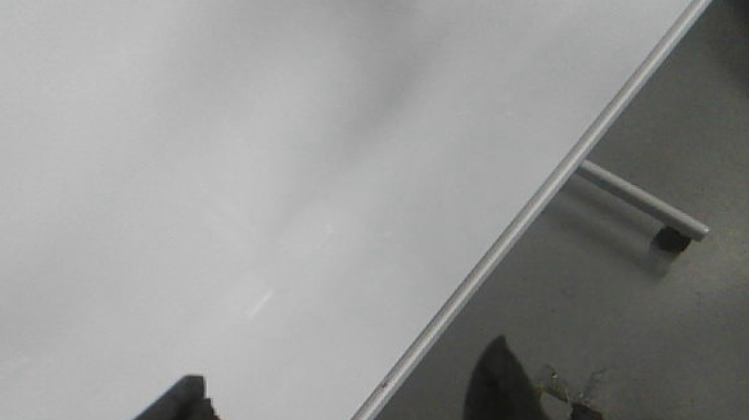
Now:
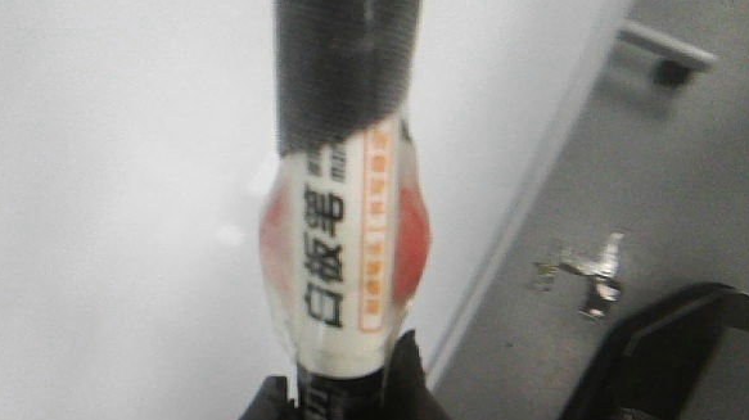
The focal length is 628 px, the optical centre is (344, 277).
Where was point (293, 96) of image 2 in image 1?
moved
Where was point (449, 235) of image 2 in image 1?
[433, 246]
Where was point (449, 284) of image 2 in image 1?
[428, 288]
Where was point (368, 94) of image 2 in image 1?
moved
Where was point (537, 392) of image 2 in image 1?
out of view
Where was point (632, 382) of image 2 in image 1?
out of view
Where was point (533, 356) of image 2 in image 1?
out of view
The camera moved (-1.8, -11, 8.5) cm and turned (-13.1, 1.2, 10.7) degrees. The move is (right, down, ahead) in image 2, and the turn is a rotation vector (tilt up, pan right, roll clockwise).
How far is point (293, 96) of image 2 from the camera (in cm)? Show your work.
Match in image 1: it moved, so can't triangulate
Depth by eye ≈ 8.3 cm
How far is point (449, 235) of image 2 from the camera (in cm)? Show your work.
Match in image 1: (433, 246)
Lens distortion: small
With the camera's turn undone = (433, 246) rotated by (13.1, -1.2, -10.7) degrees = (402, 83)
Shift in y = 83 − 235 = -152 px
Pixels from centre = 83 − 277 = -194 px
Depth = (focal length × move down − pixels from centre × move ahead) ÷ shift = (628 × (-11) − (-194) × 8.5) ÷ (-152) = (-6908 − (-1649)) ÷ (-152) = -5259 ÷ (-152) = 34.6 cm
